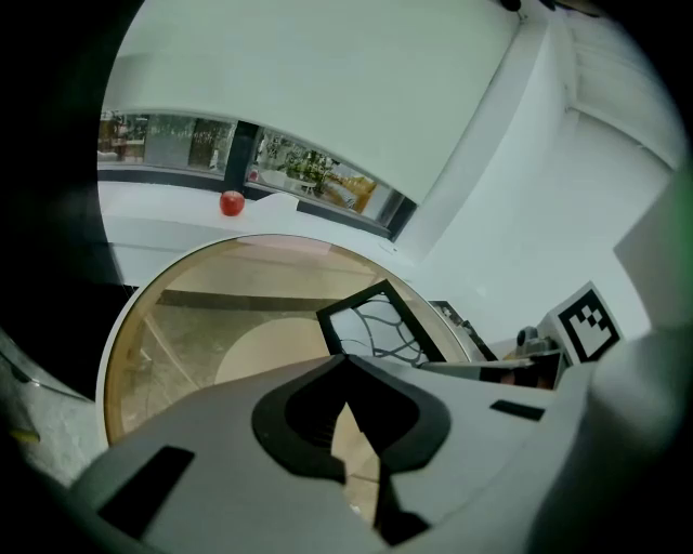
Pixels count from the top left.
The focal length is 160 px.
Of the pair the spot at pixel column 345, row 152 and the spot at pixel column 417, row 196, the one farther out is the spot at pixel column 417, row 196.
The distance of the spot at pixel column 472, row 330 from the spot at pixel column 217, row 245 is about 1893 mm.
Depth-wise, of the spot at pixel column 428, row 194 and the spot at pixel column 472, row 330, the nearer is the spot at pixel column 428, row 194.
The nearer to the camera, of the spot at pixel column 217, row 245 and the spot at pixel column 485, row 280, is the spot at pixel column 217, row 245.
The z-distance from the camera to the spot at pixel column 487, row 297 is 1213 mm.
